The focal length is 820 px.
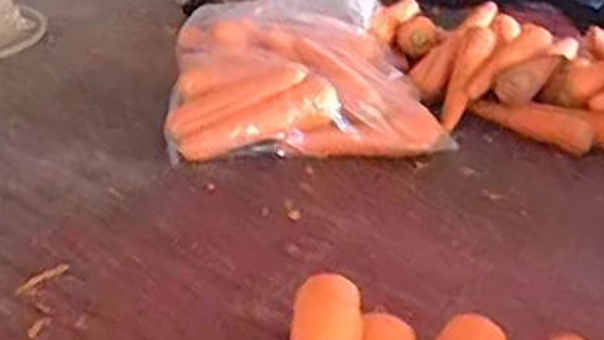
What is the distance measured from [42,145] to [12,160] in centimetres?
4.2

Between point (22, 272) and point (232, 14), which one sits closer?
point (22, 272)

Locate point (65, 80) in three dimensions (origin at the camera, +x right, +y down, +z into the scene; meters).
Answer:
(-0.345, -0.131, 1.202)

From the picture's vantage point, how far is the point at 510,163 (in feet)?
3.34

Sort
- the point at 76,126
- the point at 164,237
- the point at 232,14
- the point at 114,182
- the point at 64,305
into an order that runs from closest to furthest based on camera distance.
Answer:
the point at 64,305 < the point at 164,237 < the point at 114,182 < the point at 76,126 < the point at 232,14

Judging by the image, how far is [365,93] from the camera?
1.00m

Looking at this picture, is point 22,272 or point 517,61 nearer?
point 22,272

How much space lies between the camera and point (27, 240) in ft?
2.76

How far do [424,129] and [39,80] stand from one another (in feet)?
1.85

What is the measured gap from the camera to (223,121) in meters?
1.00

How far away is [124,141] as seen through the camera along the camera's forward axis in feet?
3.39

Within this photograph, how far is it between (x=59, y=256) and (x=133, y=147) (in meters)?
0.23

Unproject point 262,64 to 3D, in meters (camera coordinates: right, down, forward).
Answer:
(-0.050, -0.132, 1.027)

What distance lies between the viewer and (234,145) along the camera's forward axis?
0.99 metres

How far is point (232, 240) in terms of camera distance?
33.50 inches

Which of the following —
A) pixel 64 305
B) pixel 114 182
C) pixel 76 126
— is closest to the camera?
pixel 64 305

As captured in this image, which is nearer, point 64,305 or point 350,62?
point 64,305

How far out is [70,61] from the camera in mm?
1265

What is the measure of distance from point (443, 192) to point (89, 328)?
436 millimetres

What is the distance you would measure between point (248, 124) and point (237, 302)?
28.5 centimetres

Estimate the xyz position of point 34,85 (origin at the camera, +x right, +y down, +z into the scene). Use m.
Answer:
(-0.380, -0.121, 1.169)

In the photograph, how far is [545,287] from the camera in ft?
2.68

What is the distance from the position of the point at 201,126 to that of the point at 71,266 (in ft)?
0.87
